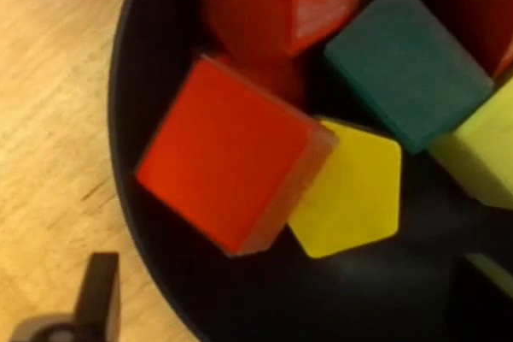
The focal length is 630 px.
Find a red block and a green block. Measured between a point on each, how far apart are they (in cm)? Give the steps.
Red block: pixel (238, 150), depth ≈ 15.5 cm
Green block: pixel (416, 78), depth ≈ 16.9 cm
Offset across the image ≈ 5.4 cm
Depth offset = 16.9 − 15.5 = 1.4 cm
Total distance = √(offset across the image² + depth offset²) = √(5.4² + 1.4²) = 5.6 cm
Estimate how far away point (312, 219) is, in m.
0.179
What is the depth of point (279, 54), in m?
0.165
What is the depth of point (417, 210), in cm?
21.5
